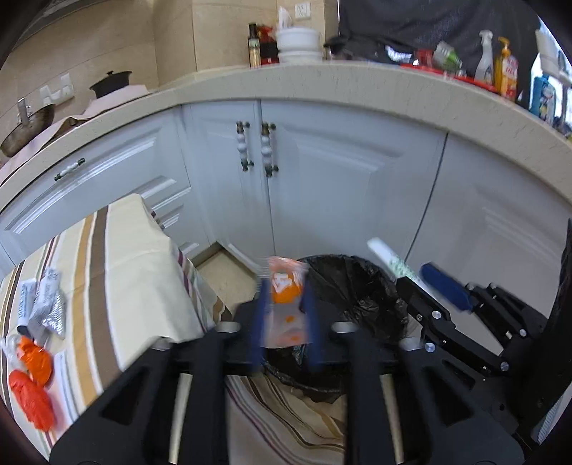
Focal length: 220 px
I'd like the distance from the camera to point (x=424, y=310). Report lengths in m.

0.116 m.

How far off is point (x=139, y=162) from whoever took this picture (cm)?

56.8 cm.

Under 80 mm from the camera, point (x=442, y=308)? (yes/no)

No.

